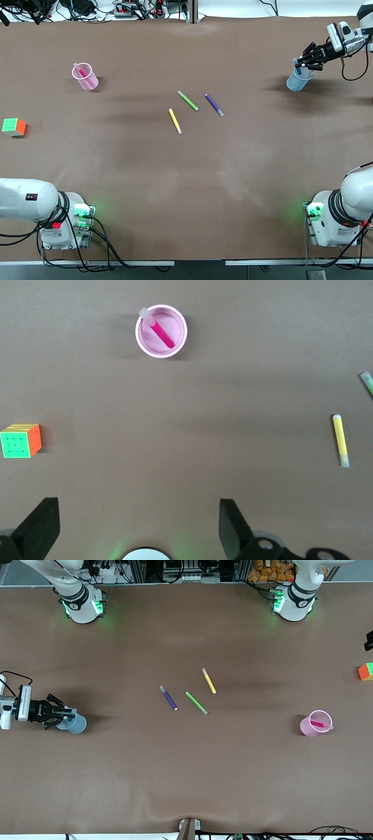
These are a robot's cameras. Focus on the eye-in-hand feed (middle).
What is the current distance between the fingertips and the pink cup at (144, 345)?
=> 37.7 centimetres
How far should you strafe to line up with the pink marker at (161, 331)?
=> Right by 1.9 centimetres
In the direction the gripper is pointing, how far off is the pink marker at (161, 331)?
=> 35.7 centimetres
